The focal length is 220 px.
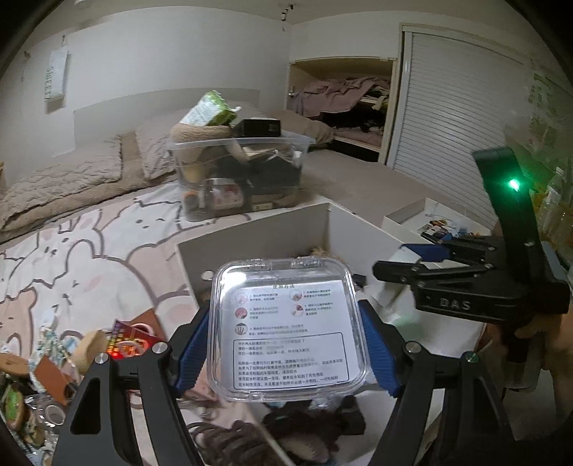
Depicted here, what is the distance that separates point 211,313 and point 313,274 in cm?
5.9

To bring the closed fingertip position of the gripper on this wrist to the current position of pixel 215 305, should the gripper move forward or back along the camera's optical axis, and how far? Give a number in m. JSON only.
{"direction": "back", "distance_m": 0.021}

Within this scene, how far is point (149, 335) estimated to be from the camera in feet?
0.686

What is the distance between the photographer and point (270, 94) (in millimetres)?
1264

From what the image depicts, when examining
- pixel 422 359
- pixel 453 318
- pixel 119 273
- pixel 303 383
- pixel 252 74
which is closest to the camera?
pixel 422 359

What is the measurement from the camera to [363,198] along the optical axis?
2.307ft

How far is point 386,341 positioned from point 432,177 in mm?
1073

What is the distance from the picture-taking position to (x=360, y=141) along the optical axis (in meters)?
1.131

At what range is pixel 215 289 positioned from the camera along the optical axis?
11.4cm

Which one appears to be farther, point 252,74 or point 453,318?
point 252,74

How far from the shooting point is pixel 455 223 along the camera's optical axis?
55.8cm

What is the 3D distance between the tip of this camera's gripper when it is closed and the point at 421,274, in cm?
10.2

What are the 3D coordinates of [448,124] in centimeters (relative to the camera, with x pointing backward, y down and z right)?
(-66.8, -54.3, 73.2)

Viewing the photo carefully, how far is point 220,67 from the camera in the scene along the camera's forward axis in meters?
0.953

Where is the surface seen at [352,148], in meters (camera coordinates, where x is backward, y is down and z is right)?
(-1.151, -0.568, 0.394)

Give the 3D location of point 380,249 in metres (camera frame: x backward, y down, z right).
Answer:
(-0.311, 0.005, 0.144)

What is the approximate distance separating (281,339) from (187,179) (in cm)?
51.5

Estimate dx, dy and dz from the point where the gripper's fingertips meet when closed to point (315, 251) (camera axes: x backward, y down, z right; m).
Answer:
(-0.261, -0.026, 0.056)

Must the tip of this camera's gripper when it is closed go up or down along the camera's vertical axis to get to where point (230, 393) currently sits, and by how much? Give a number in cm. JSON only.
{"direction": "down", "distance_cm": 3.2}

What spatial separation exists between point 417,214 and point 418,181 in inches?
16.37

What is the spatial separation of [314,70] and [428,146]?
1.046 meters

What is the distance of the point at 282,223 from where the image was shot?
1.126 ft

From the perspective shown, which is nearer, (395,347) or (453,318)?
(395,347)

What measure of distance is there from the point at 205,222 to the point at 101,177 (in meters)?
0.524

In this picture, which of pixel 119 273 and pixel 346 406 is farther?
pixel 119 273

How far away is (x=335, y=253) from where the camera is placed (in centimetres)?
40.5

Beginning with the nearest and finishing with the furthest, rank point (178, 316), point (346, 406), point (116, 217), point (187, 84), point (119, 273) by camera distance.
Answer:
point (346, 406) < point (178, 316) < point (119, 273) < point (116, 217) < point (187, 84)
